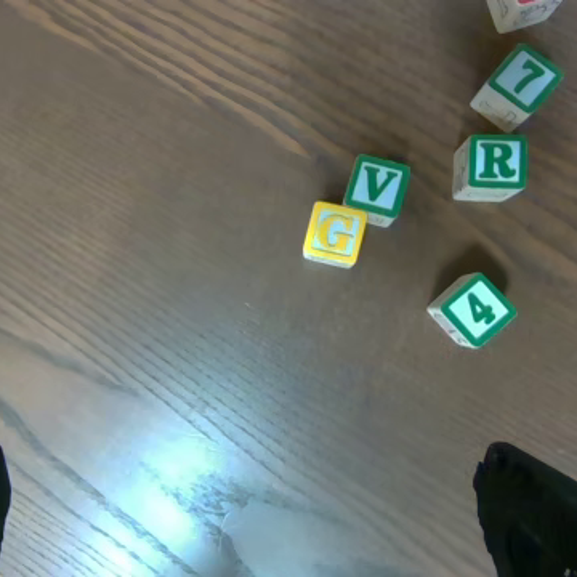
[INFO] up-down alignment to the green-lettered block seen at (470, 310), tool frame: 6 centimeters down.
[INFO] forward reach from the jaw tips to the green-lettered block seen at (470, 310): 17 centimeters.
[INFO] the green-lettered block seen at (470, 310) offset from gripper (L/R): 12 centimeters to the right.
